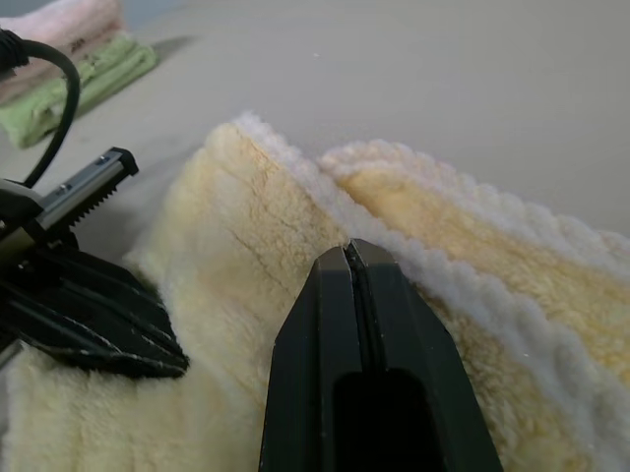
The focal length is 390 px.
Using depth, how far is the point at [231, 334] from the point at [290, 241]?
2.8 centimeters

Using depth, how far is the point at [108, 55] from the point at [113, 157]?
29.5 centimeters

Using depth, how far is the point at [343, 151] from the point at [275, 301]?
5.3 centimeters

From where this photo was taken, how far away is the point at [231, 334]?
9.2 centimeters

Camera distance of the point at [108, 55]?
38.8 centimeters

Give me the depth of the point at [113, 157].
16.2 centimeters

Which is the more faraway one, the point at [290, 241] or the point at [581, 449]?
the point at [290, 241]

